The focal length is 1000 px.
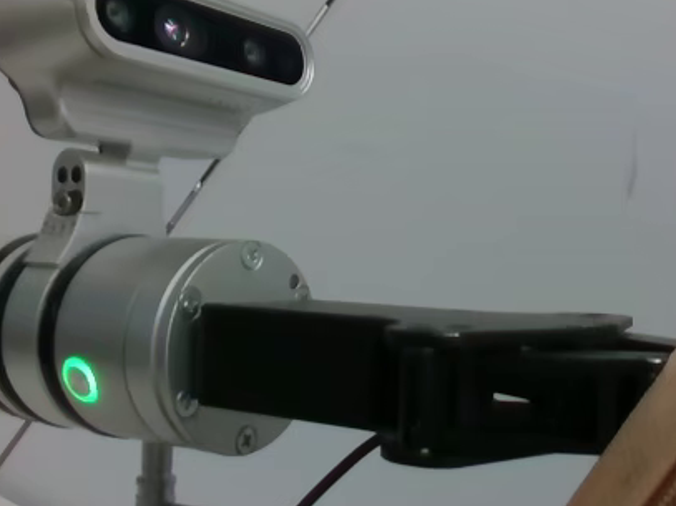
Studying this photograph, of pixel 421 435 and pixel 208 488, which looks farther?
pixel 208 488

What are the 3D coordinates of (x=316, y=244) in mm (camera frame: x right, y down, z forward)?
(-15, -6, 680)

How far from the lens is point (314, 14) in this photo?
654mm

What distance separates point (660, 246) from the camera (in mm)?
707

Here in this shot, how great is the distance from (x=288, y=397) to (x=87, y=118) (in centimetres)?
9.9

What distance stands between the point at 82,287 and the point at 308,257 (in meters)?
0.404

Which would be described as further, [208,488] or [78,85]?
[208,488]

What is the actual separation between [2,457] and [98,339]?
0.458 m

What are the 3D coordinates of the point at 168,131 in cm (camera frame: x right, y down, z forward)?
(-5.0, -3.6, 30.9)

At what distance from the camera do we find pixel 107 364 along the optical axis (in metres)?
0.268

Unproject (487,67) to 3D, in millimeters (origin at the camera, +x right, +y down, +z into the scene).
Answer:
(100, -124, 671)

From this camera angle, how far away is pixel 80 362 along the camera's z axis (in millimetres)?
275

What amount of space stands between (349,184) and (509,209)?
113mm

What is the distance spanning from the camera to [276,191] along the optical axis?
0.671 meters

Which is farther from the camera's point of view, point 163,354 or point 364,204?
point 364,204

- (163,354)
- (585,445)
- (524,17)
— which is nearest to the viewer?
(585,445)

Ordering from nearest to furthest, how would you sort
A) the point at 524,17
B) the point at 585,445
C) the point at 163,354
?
the point at 585,445, the point at 163,354, the point at 524,17

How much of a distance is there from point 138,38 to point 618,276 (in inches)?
20.08

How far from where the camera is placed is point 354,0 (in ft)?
2.147

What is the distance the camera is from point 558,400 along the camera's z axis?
21.8cm

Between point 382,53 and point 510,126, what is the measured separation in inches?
3.93

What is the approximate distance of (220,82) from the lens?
0.296 metres

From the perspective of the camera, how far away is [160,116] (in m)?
0.303
